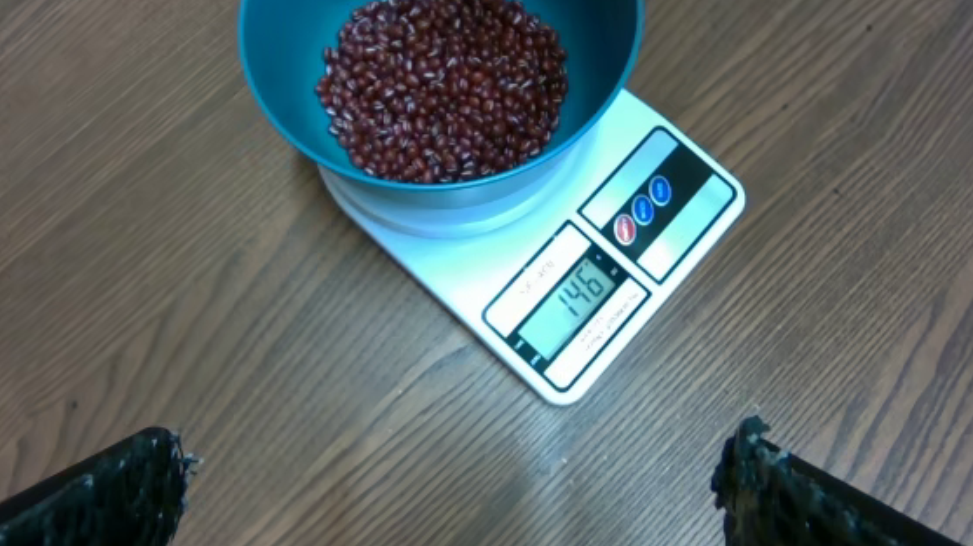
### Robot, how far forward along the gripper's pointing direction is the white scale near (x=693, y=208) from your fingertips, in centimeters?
20.2 centimeters in the pointing direction.

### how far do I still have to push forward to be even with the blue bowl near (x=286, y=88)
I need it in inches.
The blue bowl near (x=286, y=88): 7.8 inches.

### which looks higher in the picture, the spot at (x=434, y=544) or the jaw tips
The jaw tips are higher in the picture.

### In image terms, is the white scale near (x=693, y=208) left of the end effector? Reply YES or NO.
NO

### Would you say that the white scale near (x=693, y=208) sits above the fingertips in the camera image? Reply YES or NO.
YES.

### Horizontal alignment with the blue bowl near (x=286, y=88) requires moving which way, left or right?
Left, I think.

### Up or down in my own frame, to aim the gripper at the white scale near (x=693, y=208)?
Move down.

